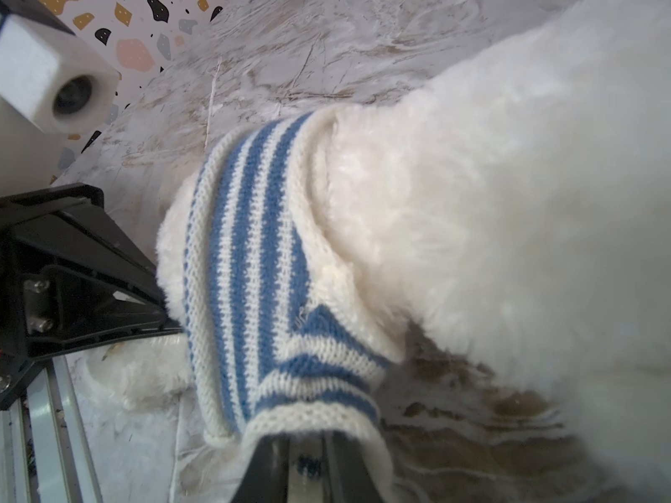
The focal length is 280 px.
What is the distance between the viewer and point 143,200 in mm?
302

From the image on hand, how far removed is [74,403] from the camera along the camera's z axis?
20.1 cm

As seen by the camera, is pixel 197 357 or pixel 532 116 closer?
pixel 532 116

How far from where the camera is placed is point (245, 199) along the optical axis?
0.310 feet

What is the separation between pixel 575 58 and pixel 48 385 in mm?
368

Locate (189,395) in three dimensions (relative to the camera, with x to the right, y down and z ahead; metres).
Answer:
(-0.094, 0.087, 0.173)

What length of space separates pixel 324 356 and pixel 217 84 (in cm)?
41.1

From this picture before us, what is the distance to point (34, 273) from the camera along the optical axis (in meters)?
0.109

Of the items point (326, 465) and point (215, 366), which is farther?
point (215, 366)

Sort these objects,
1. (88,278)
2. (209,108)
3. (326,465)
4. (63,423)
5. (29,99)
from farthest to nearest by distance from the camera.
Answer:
(209,108), (63,423), (88,278), (29,99), (326,465)

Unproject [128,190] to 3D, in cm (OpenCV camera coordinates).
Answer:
(-25.7, -7.1, 32.3)

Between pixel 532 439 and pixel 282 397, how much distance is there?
0.351ft

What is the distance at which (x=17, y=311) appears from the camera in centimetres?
11.1

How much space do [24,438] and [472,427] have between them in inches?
12.73

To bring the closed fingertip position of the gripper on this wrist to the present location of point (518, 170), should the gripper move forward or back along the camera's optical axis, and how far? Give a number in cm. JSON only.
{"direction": "back", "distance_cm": 2.2}

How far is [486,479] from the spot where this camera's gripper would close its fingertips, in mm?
82

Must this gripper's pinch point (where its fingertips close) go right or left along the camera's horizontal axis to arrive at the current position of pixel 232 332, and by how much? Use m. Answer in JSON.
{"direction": "left", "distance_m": 0.024}

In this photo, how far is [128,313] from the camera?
5.42 inches

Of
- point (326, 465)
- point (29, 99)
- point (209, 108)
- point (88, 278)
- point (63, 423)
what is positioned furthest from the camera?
point (209, 108)

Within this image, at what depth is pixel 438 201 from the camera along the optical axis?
0.262ft

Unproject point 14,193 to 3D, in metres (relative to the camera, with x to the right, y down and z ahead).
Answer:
(-0.162, -0.028, 0.125)

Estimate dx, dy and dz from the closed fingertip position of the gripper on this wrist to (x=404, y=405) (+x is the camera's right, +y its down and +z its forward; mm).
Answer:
(43, 19, 45)

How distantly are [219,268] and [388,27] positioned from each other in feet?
1.018

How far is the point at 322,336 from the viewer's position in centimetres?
8.4

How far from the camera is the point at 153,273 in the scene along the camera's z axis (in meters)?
0.134

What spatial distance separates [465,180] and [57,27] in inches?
6.13
